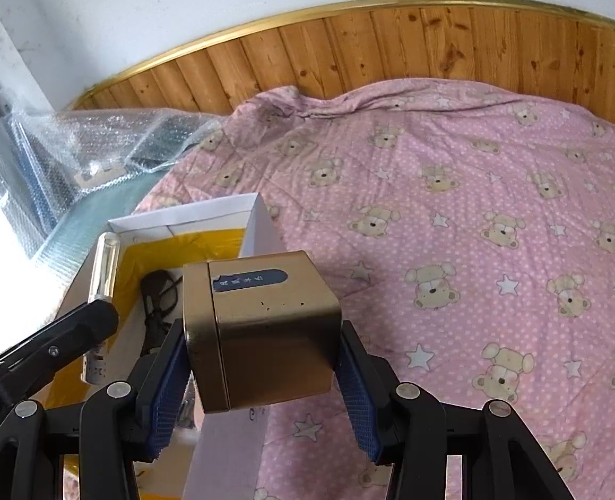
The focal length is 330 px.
deeper of the point at column 414, row 20 and the point at column 52, row 264 = point at column 52, row 264
depth to the point at column 92, row 359 (m) = 0.136
the point at column 237, row 466 z distance from camera (m) = 0.217
estimated depth of the point at column 484, row 139 (m) = 0.473
the point at column 393, row 40 distance to camera (m) = 0.499
measured depth of the point at column 192, row 328 (m) = 0.098
